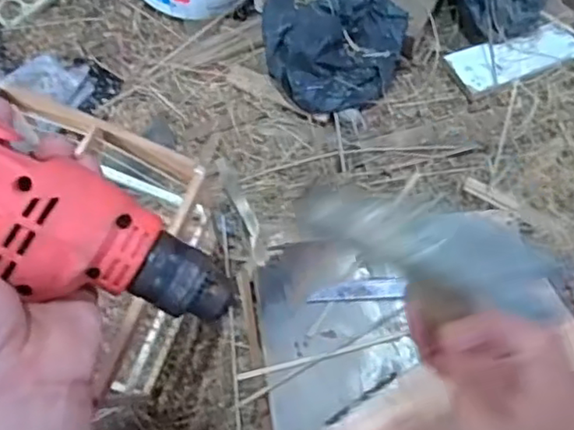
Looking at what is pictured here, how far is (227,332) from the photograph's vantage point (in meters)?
0.834

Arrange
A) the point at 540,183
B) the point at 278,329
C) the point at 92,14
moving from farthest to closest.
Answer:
the point at 92,14, the point at 540,183, the point at 278,329

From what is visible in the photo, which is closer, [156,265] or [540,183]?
[156,265]

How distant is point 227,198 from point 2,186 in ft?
1.987

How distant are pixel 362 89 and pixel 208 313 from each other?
0.728m

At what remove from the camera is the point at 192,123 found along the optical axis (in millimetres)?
980

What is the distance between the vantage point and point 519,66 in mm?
973

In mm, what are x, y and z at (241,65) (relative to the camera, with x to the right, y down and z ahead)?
(-76, -254, 1011)

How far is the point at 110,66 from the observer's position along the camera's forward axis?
39.64 inches

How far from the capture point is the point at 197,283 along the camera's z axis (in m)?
0.297

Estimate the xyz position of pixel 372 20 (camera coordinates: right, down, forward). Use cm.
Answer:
(13.9, -31.5, 95.3)

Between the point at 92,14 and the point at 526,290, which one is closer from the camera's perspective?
the point at 526,290

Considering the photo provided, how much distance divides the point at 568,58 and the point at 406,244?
931mm

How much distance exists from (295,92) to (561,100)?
42.4 cm

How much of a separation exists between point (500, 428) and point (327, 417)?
0.345 meters

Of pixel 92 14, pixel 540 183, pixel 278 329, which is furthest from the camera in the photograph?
pixel 92 14

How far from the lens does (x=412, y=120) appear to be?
0.972m

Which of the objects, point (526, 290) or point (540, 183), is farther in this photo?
point (540, 183)

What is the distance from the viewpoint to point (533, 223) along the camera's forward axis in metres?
0.889

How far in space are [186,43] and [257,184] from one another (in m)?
0.297

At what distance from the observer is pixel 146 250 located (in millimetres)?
285

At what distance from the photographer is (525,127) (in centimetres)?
94.1

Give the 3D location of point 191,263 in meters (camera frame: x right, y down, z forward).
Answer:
(-0.045, 0.021, 0.298)
